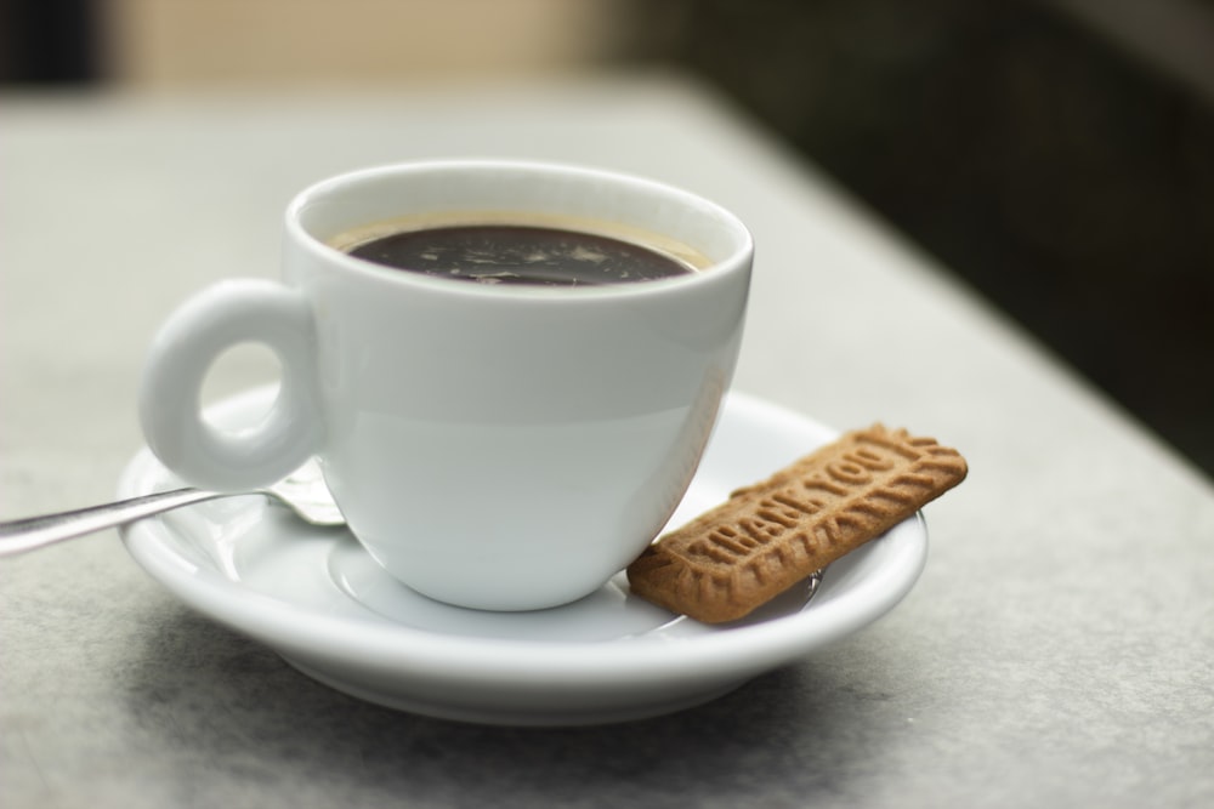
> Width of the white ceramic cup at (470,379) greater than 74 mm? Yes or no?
yes
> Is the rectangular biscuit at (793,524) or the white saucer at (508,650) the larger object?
the white saucer
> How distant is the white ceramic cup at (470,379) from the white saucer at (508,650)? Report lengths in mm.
48 mm
